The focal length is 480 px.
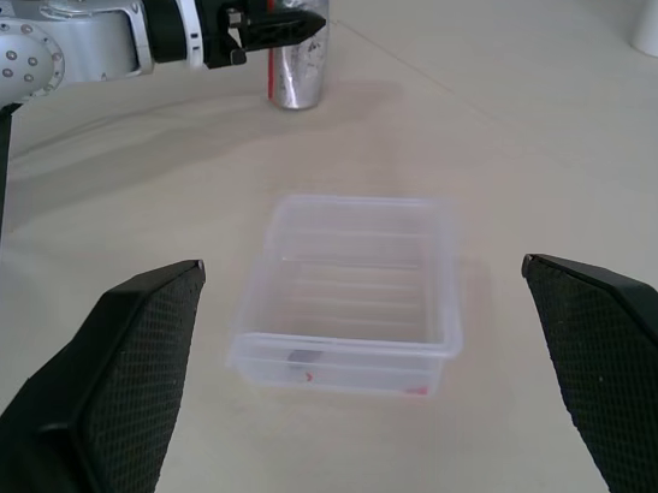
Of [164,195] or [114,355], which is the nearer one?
[114,355]

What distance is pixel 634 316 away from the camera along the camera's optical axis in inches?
2.71

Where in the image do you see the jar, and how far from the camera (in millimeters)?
[298, 77], 423 millimeters

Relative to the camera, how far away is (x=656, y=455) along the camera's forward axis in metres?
0.06

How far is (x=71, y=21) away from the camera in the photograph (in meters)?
0.30

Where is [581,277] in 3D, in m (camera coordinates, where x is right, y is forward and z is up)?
(0.044, 0.082, -0.005)

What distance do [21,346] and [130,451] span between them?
10.14 inches

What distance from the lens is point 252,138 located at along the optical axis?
418 mm

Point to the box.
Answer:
(355, 224)

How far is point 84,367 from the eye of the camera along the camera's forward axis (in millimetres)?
61

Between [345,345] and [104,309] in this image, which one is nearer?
[104,309]

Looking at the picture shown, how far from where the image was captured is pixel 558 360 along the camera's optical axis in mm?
90

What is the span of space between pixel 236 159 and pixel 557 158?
0.866 ft

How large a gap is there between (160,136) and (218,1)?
13.9 centimetres

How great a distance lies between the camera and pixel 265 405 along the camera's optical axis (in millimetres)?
234

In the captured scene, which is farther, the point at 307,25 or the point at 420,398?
the point at 307,25

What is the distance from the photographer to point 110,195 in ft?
1.21

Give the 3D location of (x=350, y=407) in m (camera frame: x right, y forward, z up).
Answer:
(0.010, 0.231, -0.078)

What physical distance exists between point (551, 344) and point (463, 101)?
405 millimetres
